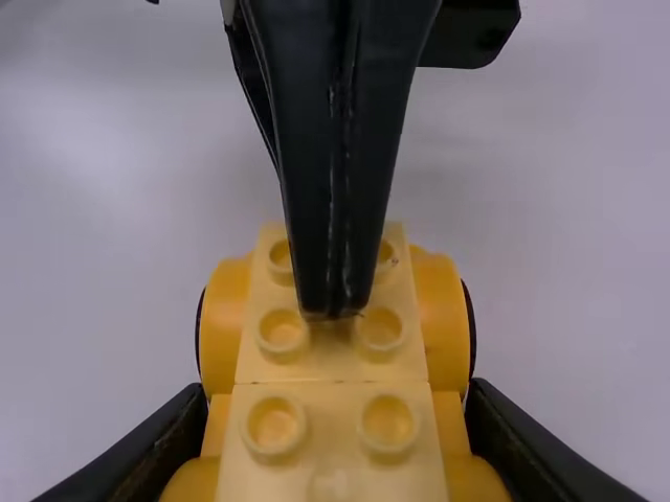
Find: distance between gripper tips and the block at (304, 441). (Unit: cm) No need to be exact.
4 centimeters.
